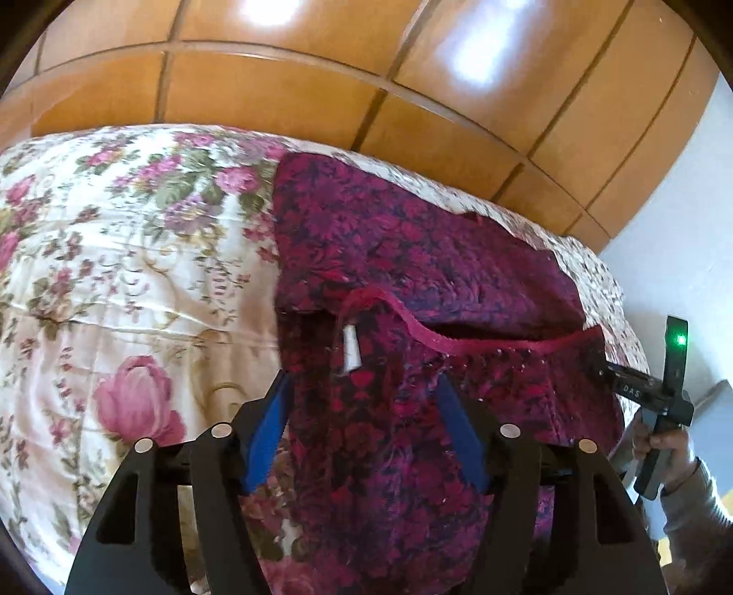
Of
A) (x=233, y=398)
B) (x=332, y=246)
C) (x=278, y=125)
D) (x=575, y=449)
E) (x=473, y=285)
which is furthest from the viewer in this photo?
(x=278, y=125)

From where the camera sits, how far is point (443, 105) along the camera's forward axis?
1.408ft

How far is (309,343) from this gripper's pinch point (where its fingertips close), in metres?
0.06

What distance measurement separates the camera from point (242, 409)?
0.279 ft

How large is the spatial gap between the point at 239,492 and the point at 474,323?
0.20 meters

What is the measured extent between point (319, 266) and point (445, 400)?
0.11 meters

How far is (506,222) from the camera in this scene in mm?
533

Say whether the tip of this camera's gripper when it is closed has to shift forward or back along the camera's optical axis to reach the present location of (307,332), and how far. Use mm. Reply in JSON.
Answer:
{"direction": "forward", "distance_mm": 43}

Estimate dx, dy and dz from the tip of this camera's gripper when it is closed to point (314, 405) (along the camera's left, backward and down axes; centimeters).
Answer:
(2.9, -1.9, 2.0)

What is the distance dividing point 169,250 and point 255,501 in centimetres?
19.4

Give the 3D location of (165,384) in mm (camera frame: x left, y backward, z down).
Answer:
(118, -131, 45)

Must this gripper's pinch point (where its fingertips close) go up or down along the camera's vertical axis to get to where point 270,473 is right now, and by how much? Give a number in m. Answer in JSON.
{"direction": "down", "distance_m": 0.056}

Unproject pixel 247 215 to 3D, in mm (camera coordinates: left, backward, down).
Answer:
(115, -245, -88)

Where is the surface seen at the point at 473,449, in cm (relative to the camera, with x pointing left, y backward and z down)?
(-3.3, -7.5, 4.4)

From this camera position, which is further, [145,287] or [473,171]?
[473,171]

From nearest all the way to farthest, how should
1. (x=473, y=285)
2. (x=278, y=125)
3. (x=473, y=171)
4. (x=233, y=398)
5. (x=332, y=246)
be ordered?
(x=233, y=398)
(x=332, y=246)
(x=473, y=285)
(x=278, y=125)
(x=473, y=171)

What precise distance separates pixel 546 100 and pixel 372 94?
0.40m

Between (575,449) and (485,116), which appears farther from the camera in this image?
(485,116)

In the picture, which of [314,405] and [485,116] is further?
[485,116]

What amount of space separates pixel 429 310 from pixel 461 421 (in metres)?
0.11

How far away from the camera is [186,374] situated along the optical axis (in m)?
0.14

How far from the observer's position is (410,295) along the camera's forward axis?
179 mm

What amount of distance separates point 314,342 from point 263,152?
0.28 meters

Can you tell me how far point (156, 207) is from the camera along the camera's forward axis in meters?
0.20

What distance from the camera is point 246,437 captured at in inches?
2.85

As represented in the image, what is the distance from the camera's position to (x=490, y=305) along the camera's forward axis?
8.44 inches

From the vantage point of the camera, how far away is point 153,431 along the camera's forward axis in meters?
0.11
